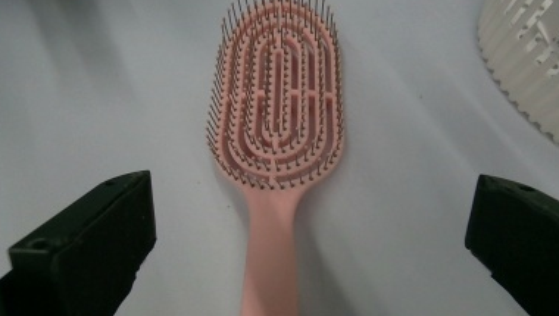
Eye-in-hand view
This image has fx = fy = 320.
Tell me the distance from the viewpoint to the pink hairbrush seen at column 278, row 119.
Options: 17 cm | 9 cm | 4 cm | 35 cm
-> 17 cm
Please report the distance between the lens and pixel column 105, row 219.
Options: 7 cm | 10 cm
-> 7 cm
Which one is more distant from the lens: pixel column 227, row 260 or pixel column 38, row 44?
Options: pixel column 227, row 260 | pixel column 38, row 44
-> pixel column 38, row 44
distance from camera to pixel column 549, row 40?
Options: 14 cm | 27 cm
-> 14 cm
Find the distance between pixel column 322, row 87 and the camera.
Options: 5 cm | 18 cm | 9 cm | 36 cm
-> 18 cm
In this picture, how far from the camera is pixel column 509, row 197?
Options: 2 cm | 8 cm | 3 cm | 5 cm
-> 8 cm
